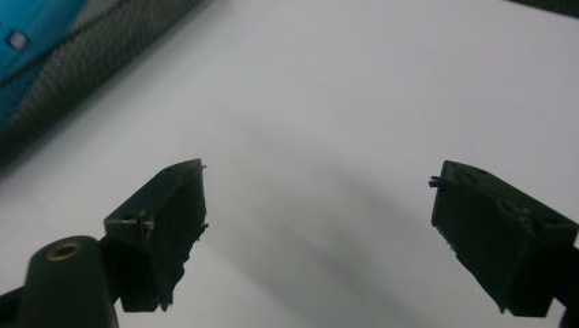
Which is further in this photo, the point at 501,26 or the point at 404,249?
the point at 501,26

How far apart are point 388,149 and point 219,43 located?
196mm

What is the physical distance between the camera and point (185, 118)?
0.25 metres

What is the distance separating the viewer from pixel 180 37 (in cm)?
30.3

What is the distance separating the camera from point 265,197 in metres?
0.21

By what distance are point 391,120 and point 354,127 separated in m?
0.03

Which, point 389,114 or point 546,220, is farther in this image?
point 389,114

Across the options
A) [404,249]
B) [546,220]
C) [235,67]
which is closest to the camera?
[546,220]

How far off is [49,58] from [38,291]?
0.769 feet

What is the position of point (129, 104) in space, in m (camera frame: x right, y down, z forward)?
(-0.142, -0.052, 0.262)

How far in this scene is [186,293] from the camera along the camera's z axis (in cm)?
18.5

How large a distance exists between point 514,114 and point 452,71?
0.06 metres

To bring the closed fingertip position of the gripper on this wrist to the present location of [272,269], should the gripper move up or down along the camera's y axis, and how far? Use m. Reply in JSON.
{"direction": "down", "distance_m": 0.061}

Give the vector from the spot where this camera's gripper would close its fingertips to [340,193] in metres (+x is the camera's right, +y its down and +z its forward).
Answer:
(0.028, 0.015, 0.102)

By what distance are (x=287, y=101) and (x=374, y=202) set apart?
113 millimetres

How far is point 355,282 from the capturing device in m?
0.18

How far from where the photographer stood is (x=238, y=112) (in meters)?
0.25

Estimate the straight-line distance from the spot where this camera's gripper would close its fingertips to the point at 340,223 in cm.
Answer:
10.1

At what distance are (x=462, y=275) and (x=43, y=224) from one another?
0.938 ft

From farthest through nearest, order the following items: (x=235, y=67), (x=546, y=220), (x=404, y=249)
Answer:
1. (x=235, y=67)
2. (x=404, y=249)
3. (x=546, y=220)

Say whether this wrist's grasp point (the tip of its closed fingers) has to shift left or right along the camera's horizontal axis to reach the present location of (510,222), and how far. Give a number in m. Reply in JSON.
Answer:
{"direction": "right", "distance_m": 0.041}

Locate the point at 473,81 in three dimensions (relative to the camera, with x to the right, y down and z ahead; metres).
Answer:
(0.164, -0.073, 0.263)

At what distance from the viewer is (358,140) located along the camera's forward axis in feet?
0.78

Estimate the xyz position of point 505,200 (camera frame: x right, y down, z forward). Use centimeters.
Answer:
(5.0, 0.8, 6.8)

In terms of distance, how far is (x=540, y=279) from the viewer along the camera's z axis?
0.06m

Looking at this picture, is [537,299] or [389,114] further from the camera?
[389,114]

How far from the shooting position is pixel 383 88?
0.26m
